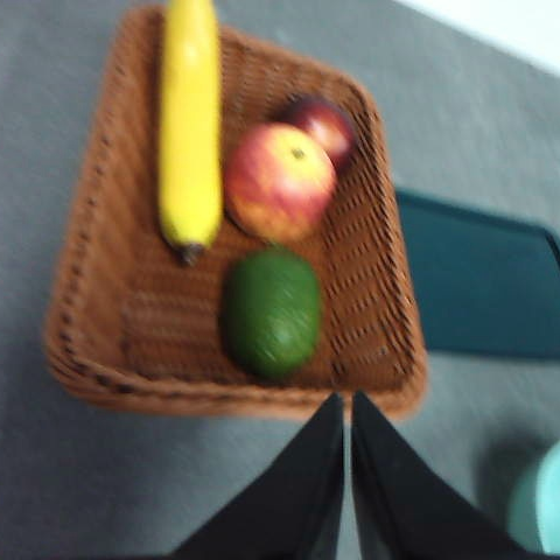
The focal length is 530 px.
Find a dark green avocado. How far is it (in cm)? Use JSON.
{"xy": [271, 310], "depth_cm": 28.4}
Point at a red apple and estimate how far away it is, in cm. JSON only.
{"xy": [278, 182], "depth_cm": 32.3}
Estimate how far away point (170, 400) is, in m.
0.240
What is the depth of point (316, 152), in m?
0.339
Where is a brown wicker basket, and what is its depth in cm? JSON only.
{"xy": [96, 281], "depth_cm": 25.7}
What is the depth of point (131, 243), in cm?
30.9
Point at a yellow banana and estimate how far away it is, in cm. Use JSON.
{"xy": [190, 123], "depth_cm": 33.3}
